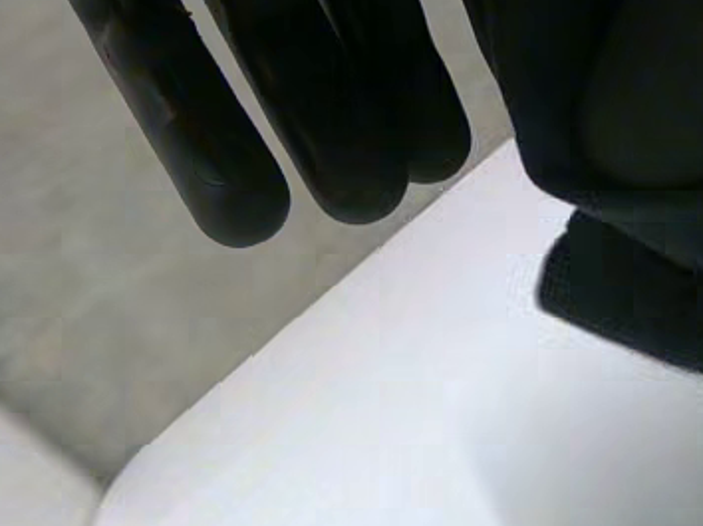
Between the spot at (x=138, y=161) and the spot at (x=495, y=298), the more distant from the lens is the spot at (x=138, y=161).
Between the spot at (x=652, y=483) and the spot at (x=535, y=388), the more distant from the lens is the spot at (x=535, y=388).
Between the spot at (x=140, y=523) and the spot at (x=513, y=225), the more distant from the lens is the spot at (x=140, y=523).
